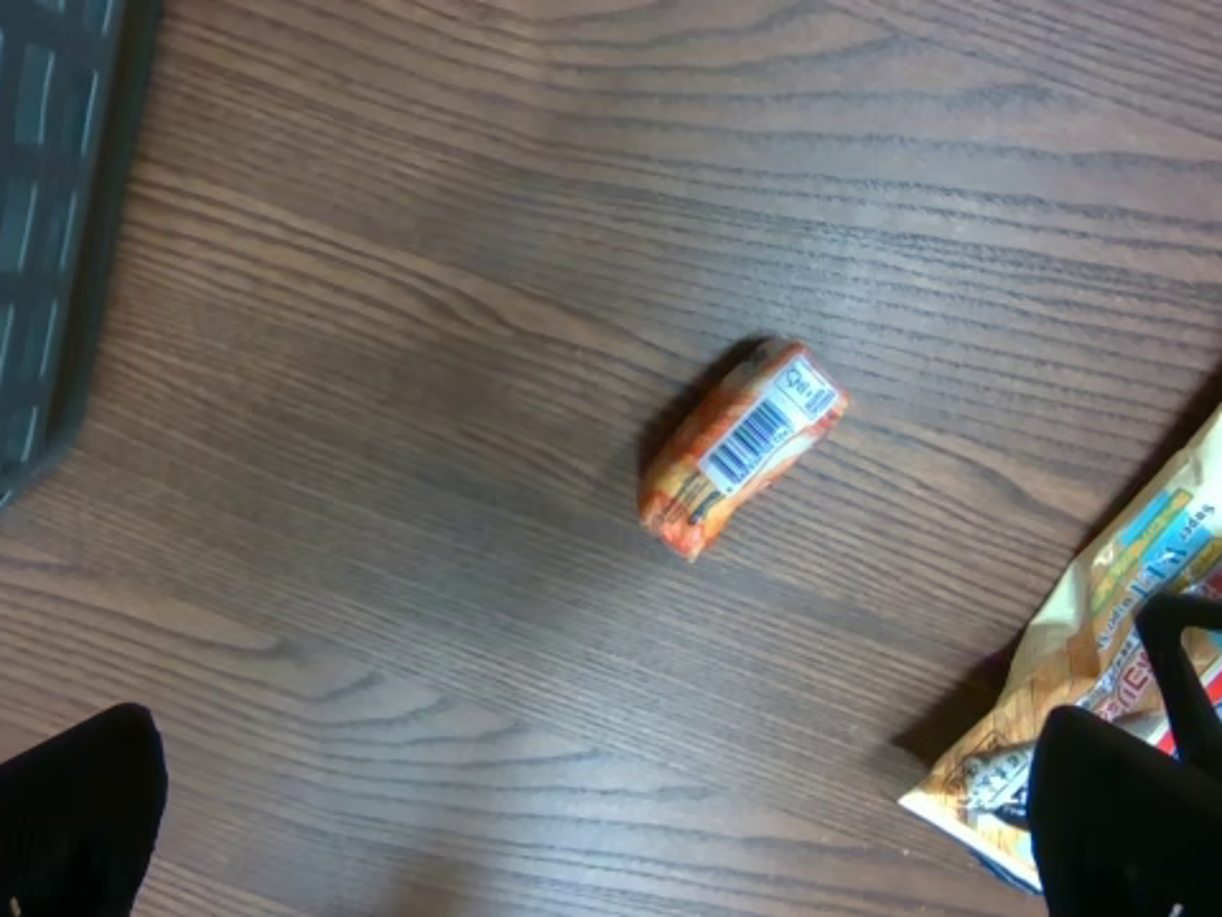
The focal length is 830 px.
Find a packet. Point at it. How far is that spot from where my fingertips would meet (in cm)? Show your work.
Where the fingertips would meet: pixel (574, 753), depth ~ 9.5 cm
Packet: pixel (772, 408), depth ~ 25.0 cm
Forward = object depth - fingertip depth = 25.0 - 9.5 = 15.5 cm
Right of the fingertips ~ 5.8 cm
Down from the fingertips ~ -4.9 cm
Straight-line distance = sqrt(forward**2 + right**2 + down**2) = sqrt(15.5**2 + 5.8**2 + (-4.9)**2) = 17.3 cm
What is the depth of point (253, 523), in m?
0.33
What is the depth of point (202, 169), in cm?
29.9
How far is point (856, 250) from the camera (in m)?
0.29
